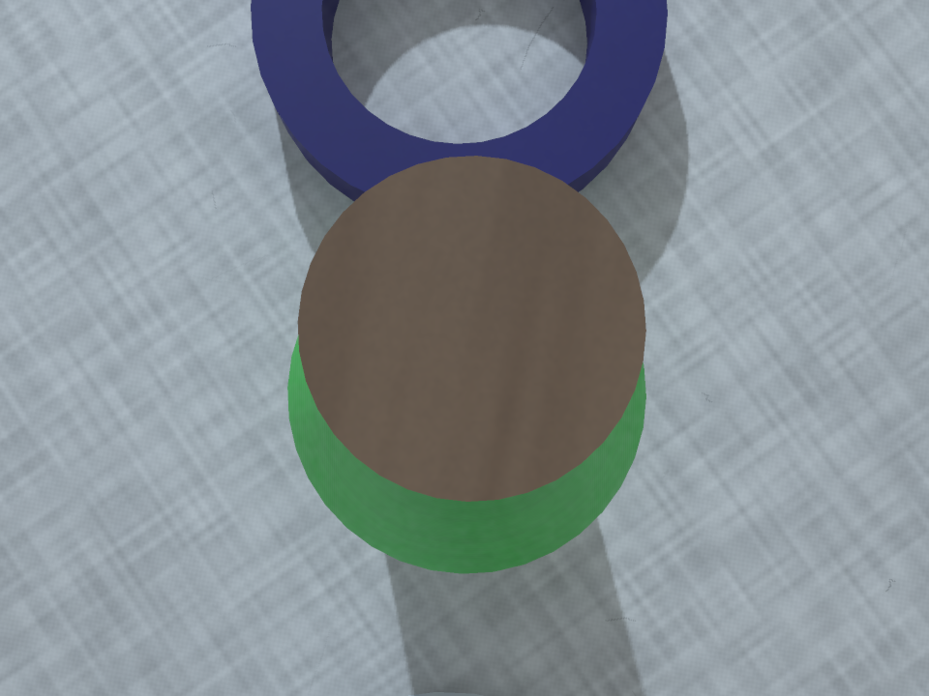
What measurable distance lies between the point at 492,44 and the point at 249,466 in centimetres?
14.3

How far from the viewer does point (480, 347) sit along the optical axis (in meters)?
0.098

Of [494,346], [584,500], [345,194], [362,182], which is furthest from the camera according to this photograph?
[345,194]

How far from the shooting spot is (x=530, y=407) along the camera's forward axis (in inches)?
3.84

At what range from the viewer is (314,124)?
31.2 cm

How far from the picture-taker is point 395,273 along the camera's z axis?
0.324ft

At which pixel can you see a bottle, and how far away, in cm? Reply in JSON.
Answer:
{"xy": [468, 365], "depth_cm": 9.8}

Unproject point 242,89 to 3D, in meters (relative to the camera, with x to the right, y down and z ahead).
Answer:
(-0.066, -0.077, 0.338)

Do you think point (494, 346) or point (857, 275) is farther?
point (857, 275)

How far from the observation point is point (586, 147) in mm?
312

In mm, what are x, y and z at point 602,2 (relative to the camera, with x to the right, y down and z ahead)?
(38, -96, 316)

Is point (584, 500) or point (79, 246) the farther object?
point (79, 246)

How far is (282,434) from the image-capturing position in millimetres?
328

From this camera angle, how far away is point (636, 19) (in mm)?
315

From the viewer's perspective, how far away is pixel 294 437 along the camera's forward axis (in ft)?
0.619

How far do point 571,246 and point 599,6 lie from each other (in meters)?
0.235

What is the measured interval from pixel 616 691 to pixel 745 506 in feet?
0.210

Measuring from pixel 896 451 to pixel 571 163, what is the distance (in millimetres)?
125
